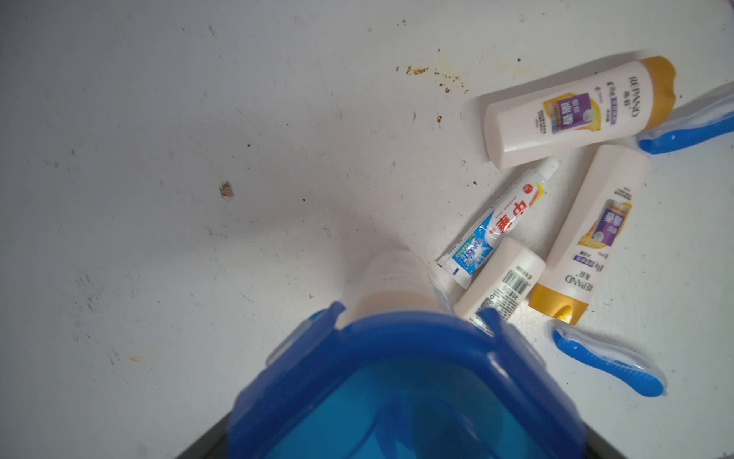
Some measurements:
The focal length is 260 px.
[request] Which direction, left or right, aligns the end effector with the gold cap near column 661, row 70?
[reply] right
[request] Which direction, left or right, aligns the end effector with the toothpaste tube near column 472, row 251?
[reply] right
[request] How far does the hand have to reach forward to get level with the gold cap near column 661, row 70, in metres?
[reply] 0.124
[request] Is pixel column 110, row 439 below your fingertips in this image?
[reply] yes
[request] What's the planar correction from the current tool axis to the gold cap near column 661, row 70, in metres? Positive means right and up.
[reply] [0.168, 0.107]
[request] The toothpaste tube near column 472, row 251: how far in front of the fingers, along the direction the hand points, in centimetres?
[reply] 10.5
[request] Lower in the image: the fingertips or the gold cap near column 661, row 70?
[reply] the fingertips
